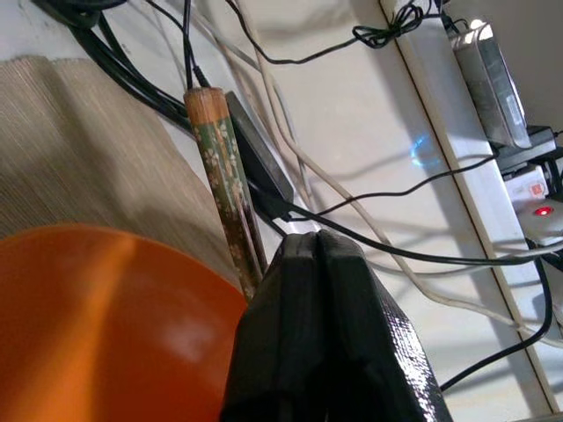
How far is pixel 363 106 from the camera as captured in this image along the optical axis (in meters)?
0.391

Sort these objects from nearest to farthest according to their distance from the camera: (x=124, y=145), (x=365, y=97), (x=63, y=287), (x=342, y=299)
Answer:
(x=342, y=299)
(x=63, y=287)
(x=124, y=145)
(x=365, y=97)

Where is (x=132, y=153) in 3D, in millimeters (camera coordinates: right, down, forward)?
(-91, -39, 212)

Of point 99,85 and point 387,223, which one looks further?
point 387,223

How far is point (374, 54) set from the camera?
0.372m

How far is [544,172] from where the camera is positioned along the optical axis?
43.2cm

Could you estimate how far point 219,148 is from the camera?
0.313 ft

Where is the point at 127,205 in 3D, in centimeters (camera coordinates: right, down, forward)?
(-8.3, -0.7, 18.7)

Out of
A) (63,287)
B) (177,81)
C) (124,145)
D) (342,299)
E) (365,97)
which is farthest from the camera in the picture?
(365,97)

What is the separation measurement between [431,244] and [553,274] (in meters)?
0.149

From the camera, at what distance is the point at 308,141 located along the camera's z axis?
1.343 feet

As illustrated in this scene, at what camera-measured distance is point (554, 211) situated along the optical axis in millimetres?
419

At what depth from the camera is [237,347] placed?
0.208ft

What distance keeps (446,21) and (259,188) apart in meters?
0.250

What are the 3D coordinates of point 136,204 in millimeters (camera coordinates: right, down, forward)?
(-81, -8, 195)

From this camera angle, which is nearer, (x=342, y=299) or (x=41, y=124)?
(x=342, y=299)

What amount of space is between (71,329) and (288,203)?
10.49 inches

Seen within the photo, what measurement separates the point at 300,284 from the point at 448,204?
404mm

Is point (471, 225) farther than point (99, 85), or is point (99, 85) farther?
point (471, 225)

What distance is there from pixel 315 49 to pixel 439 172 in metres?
0.198

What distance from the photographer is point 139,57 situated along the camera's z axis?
11.24 inches

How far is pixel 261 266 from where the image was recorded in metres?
0.117

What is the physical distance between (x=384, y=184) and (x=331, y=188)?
65 millimetres
